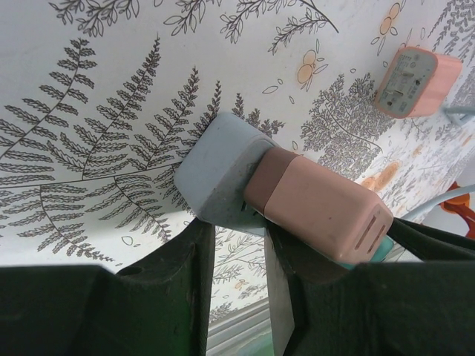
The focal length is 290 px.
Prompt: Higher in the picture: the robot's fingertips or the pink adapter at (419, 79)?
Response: The pink adapter at (419, 79).

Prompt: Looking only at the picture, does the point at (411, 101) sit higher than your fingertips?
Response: Yes.

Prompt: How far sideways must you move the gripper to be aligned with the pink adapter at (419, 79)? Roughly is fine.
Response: Right 110 mm.

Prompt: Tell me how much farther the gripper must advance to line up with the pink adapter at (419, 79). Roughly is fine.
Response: 79 mm.

